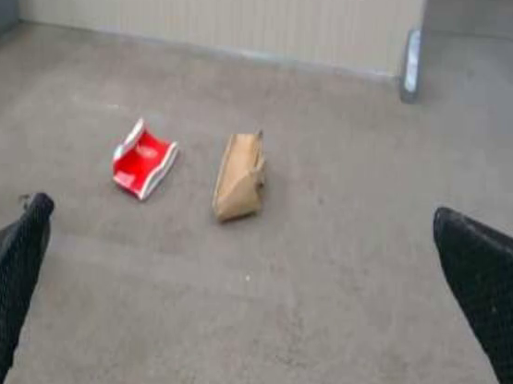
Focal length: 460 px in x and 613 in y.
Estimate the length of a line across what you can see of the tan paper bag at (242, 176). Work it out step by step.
True span ≈ 8.7 cm
Edges: (218, 174), (263, 179)
Span in the image = √((263 − 218)² + (179 − 174)²) = 45 px
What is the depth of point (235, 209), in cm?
78.2
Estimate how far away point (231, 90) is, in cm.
120.7
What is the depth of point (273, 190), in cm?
87.5
